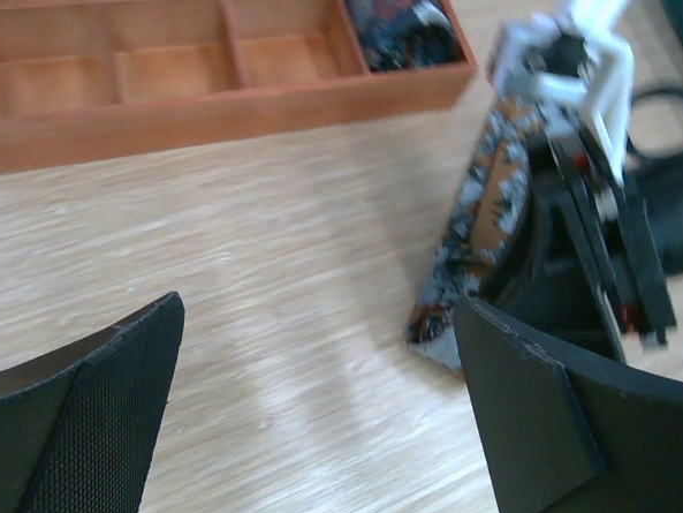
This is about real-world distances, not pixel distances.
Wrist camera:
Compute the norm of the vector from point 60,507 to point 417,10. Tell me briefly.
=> Around 31.3 cm, point to point.
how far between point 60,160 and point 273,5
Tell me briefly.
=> Around 18.8 cm, point to point.
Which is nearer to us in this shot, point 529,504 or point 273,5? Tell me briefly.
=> Point 529,504, by the look of it.
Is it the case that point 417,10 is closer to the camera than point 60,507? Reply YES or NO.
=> NO.
